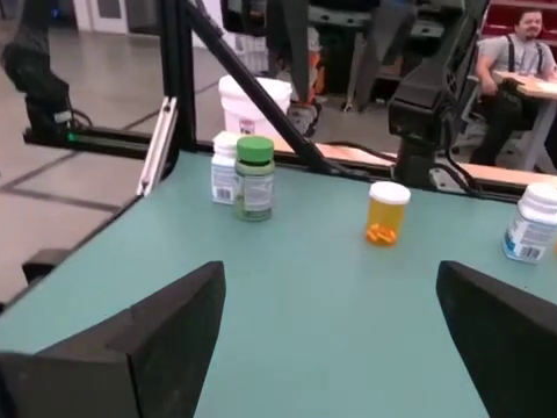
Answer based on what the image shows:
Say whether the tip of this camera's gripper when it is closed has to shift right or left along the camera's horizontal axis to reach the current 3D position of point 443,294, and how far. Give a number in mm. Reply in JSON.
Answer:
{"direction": "right", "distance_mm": 30}

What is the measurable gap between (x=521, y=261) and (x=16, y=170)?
2.732 metres

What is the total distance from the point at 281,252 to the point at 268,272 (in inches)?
1.40

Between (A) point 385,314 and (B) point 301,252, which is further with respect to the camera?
(B) point 301,252

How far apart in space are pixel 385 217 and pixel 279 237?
4.89 inches

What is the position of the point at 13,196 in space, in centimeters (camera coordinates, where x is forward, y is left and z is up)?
(209.7, 144.3, 6.6)

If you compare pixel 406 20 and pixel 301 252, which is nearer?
pixel 406 20

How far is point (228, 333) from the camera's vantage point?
31.2 cm

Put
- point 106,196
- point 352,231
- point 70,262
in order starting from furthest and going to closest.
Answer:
1. point 106,196
2. point 352,231
3. point 70,262

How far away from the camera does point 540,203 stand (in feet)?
1.301

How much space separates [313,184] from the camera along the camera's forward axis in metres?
0.556

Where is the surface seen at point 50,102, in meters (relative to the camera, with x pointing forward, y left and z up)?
(0.611, 0.362, 0.169)

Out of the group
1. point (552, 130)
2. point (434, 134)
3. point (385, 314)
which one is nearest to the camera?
point (385, 314)

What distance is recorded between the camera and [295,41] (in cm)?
27.0

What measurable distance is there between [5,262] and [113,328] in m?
1.930

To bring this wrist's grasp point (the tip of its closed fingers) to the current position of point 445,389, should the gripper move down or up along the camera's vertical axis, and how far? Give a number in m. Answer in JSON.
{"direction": "down", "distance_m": 0.117}

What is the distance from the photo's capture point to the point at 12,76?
1.878 feet

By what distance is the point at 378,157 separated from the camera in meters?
0.650

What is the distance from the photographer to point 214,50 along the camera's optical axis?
0.512 m

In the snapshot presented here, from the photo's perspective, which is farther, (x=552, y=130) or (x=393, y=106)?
(x=552, y=130)

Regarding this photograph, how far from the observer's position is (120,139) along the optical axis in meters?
0.646

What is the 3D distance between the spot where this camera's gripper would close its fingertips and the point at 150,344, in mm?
58

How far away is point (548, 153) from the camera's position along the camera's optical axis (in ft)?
8.412

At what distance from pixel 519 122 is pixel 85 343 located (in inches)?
113.35

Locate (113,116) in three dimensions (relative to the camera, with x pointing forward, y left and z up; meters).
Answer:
(2.978, 1.284, 0.719)

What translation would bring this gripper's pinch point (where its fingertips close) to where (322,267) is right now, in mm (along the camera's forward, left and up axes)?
(286, -31, -43)

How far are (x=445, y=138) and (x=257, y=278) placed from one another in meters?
0.328
